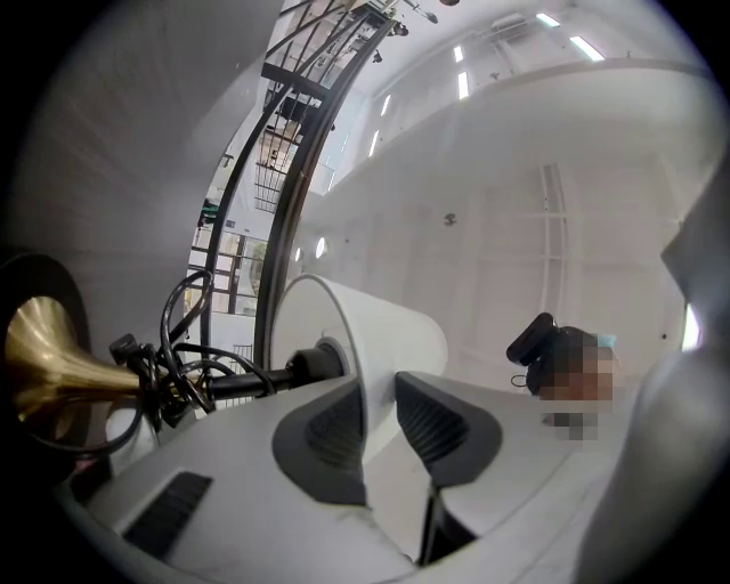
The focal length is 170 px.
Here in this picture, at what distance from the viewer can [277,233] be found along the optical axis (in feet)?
1.604

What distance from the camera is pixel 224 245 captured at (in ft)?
16.074

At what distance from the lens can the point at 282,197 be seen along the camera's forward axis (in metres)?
0.488

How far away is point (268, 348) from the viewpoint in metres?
0.500

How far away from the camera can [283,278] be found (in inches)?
20.63

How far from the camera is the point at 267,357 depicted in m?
0.496

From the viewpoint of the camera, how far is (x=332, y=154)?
4.665 meters

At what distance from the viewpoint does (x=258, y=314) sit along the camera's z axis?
1.605 feet

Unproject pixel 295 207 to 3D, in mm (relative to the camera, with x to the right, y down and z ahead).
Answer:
(-241, -274, 507)

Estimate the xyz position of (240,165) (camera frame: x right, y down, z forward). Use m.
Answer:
(-0.415, -0.400, 0.402)

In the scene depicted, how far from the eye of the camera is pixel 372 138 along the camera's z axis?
4138 millimetres
